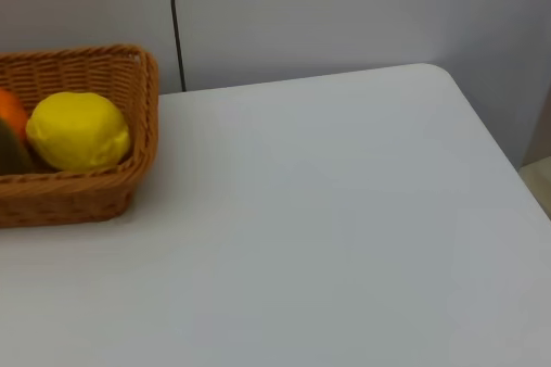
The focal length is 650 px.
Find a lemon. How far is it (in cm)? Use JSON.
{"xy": [78, 133], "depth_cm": 50.9}
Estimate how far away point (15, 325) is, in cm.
47.7
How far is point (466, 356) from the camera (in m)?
0.444
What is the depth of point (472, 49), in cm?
70.5
